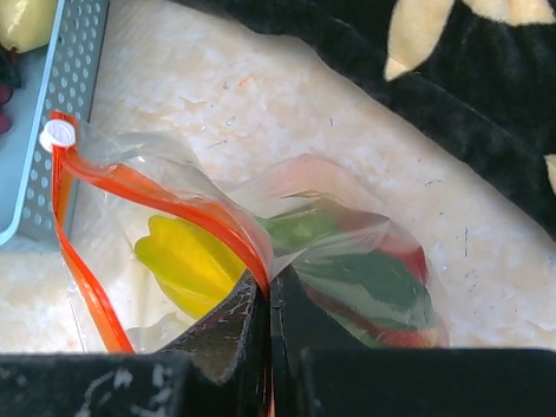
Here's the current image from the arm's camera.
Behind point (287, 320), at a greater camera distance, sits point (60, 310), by 11 in.
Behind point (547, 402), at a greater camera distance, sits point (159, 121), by 16 in.
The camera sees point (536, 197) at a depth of 12 in.
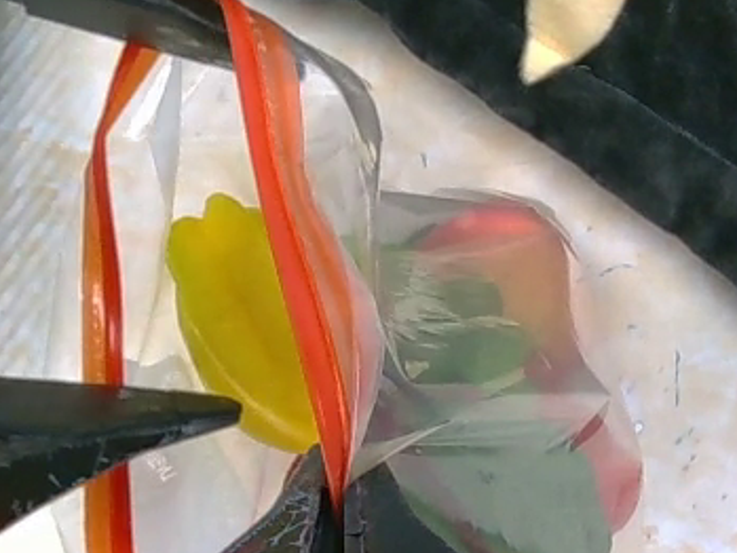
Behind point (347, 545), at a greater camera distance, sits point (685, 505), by 10 in.
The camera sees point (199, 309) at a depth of 10 in.
